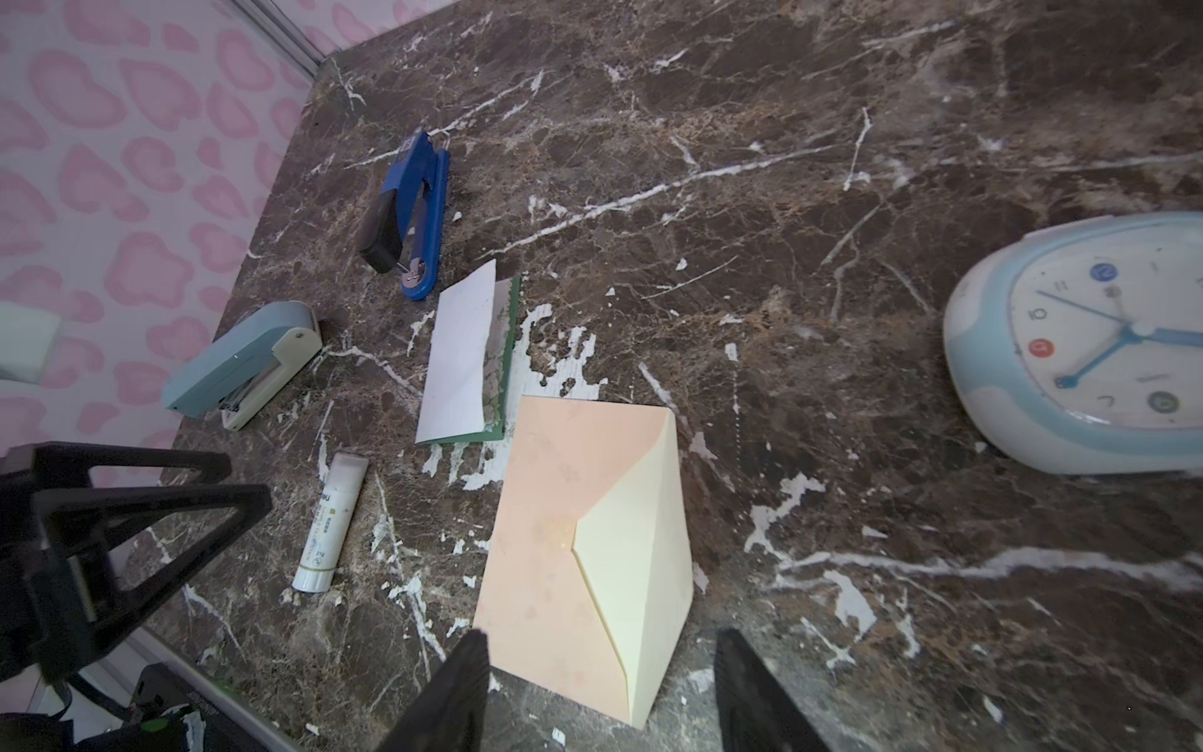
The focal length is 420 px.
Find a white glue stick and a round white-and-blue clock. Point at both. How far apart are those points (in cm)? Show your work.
White glue stick: at (348, 468), depth ~ 33.6 cm
Round white-and-blue clock: at (1075, 311), depth ~ 16.9 cm
Difference across the image ~ 40.2 cm
Depth difference = 33.6 - 16.9 = 16.7 cm
Distance = sqrt(difference across the image**2 + depth difference**2) = sqrt(40.2**2 + 16.7**2) = 43.5 cm
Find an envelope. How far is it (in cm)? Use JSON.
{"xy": [586, 588], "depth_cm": 25.0}
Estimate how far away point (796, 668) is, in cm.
20.0
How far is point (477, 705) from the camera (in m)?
0.083
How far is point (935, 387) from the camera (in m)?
0.207
